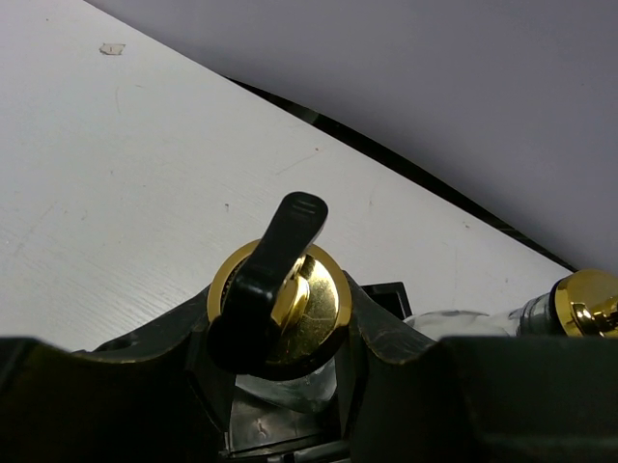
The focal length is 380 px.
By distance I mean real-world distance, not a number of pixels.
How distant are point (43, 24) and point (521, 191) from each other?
637 millimetres

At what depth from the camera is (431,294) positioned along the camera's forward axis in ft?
1.403

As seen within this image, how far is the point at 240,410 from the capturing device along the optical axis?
1.050 feet

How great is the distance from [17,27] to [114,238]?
316mm

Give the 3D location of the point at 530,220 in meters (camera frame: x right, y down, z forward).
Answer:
(0.307, -0.020, 0.503)

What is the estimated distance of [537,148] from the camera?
42.7 cm

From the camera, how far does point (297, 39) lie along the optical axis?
461 millimetres

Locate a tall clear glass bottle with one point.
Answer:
(290, 386)

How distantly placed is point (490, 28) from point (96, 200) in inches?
16.64

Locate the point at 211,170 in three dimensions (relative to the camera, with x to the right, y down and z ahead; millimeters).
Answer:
(-102, -74, 431)

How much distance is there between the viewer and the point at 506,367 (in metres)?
0.032

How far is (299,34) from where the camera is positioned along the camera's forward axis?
45.5cm

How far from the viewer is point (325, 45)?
1.490ft

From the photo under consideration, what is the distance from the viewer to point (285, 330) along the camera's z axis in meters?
0.105

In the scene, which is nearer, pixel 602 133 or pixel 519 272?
pixel 602 133

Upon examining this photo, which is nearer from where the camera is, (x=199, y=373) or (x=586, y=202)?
(x=199, y=373)

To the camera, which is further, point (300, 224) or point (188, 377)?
point (300, 224)

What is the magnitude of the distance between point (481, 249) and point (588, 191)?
0.133 metres
